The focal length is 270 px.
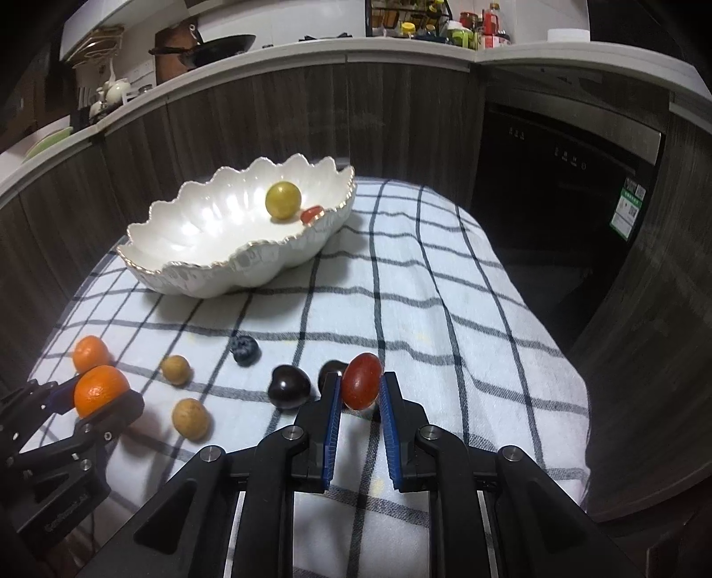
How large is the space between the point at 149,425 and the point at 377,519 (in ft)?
0.551

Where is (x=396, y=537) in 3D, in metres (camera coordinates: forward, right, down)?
(0.101, 0.018, 0.116)

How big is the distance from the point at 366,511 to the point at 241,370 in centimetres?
12.9

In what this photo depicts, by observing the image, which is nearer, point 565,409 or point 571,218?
point 565,409

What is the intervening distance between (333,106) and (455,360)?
77.9 centimetres

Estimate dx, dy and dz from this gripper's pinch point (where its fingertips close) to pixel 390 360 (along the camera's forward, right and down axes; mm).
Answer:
(54, 19, 0)

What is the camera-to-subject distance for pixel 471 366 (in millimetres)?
170

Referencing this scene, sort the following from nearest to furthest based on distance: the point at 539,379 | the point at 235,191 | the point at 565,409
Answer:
the point at 565,409 < the point at 539,379 < the point at 235,191

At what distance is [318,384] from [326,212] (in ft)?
0.424

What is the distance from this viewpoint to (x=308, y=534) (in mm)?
104

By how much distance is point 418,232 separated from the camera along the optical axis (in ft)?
0.999

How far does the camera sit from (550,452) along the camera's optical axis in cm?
11.8

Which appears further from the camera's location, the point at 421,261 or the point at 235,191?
the point at 235,191

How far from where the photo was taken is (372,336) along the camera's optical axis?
201 millimetres

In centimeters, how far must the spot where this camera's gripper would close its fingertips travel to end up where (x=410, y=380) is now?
5.3

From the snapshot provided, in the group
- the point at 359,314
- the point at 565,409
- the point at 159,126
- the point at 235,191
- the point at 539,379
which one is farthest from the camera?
the point at 159,126

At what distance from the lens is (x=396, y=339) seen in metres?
0.196

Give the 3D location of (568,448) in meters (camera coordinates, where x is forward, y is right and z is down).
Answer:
(0.116, 0.129, 0.088)

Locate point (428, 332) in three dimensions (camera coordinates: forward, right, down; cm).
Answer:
(19.7, 5.0, 1.9)

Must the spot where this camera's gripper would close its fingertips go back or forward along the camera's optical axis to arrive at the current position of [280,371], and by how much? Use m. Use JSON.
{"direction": "forward", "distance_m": 0.029}

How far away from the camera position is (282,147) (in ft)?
2.344

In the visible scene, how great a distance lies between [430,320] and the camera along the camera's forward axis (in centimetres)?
20.3

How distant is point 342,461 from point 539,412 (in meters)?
0.126

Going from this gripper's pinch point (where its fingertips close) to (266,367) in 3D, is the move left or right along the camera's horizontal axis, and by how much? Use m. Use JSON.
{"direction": "left", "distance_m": 0.069}

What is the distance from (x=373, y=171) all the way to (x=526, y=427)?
0.824 meters

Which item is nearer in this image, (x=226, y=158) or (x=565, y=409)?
(x=565, y=409)

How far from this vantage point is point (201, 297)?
20.8 cm
